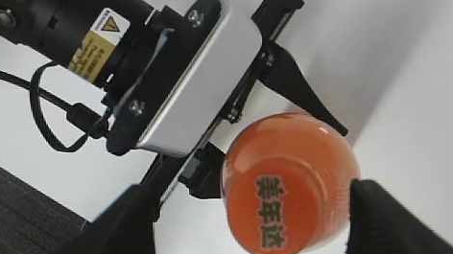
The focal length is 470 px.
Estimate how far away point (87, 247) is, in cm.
8.7
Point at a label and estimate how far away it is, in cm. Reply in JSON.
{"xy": [110, 27], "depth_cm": 24.0}
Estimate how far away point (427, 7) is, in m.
0.361
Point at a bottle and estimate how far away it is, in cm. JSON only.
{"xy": [289, 169], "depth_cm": 14.3}
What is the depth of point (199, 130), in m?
0.198
